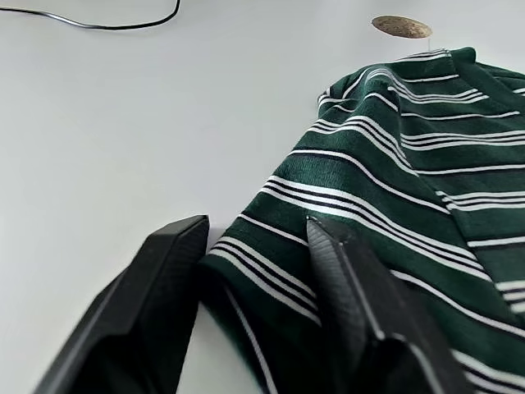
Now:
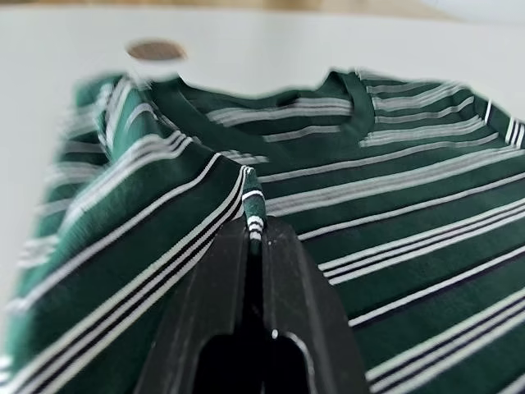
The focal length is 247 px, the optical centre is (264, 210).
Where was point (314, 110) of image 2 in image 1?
out of view
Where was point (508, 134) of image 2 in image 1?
out of view
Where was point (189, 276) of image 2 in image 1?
on the gripper
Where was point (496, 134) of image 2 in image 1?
out of view
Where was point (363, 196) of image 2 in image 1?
out of view
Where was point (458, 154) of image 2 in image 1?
out of view
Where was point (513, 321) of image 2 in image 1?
out of view
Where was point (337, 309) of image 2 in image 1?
on the gripper
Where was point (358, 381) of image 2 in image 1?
on the gripper
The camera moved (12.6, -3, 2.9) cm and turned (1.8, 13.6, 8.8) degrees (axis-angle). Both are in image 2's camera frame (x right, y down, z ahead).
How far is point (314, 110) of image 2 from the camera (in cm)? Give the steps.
Same point in image 1: out of view, so can't triangulate
Depth by eye ≈ 17.0 cm
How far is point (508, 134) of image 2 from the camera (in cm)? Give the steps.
Same point in image 1: out of view, so can't triangulate
Depth by eye ≈ 19.2 cm
